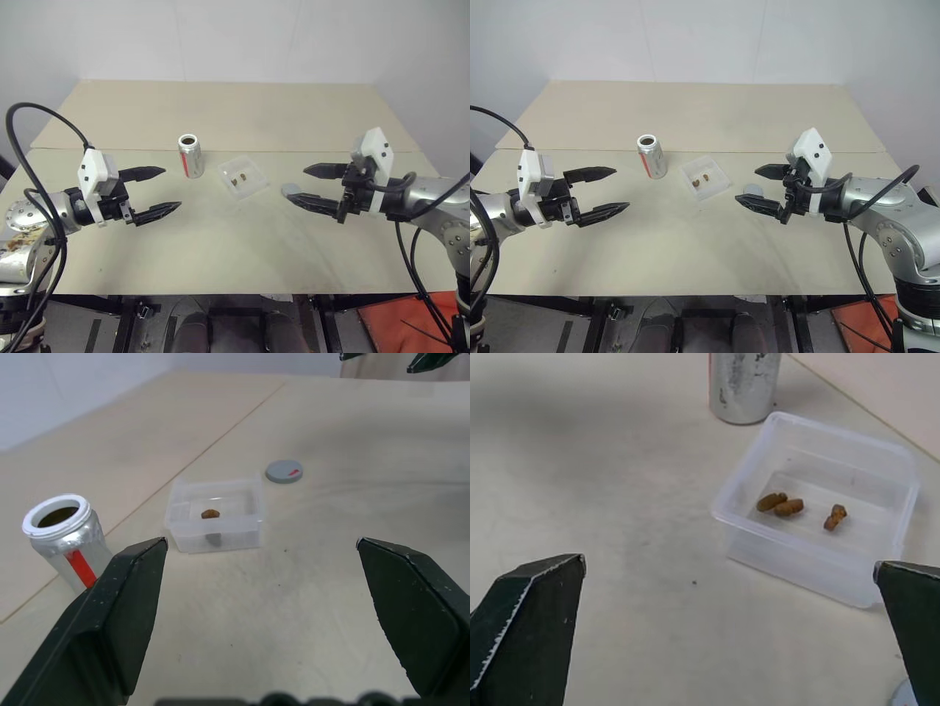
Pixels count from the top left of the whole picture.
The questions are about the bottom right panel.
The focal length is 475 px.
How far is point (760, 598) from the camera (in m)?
0.279
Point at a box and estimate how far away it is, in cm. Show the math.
Position in the image: (821, 503)
Opposite edges: (733, 472), (904, 536)
Size in pixels = sqrt((904 - 733)**2 + (536 - 472)**2) = 183 px
Real size ~ 11.4 cm
Distance from the camera = focal length * real size / size in pixels = 475 * 11.4 / 183 = 29.6 cm
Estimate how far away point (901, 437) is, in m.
0.363
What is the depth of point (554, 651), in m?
0.083
